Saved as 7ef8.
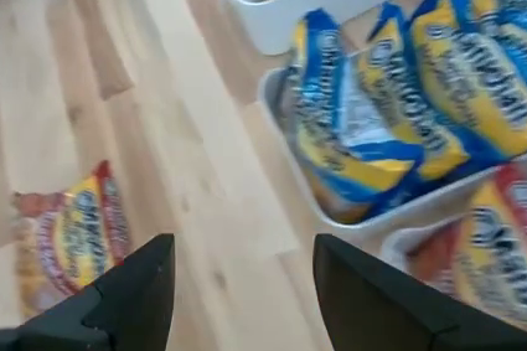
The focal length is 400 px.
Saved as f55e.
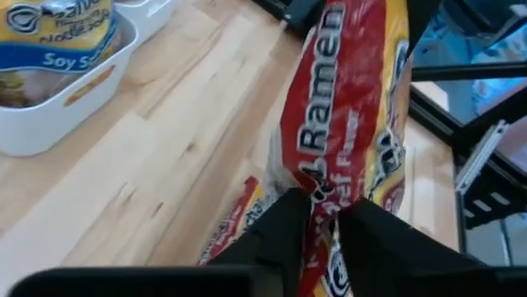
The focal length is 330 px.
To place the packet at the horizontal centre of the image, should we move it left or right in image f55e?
Right.
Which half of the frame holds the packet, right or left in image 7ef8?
Left.
